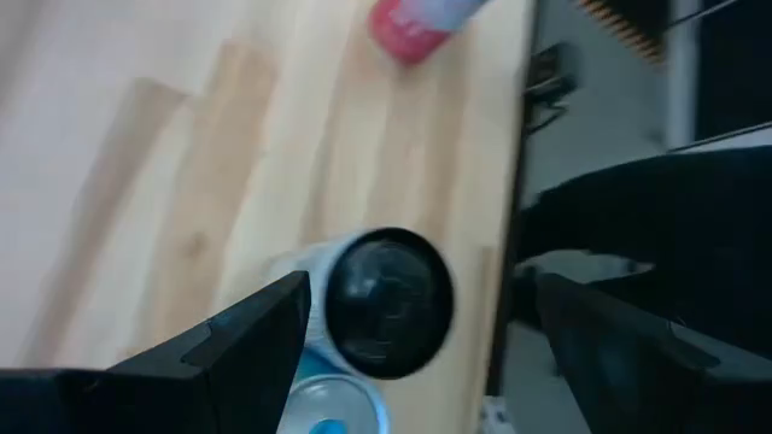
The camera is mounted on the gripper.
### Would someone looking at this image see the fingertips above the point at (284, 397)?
yes

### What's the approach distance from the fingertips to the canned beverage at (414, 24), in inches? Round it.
9 in

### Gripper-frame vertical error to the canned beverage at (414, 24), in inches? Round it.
up 4 in

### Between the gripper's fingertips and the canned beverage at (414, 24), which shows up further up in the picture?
the canned beverage at (414, 24)

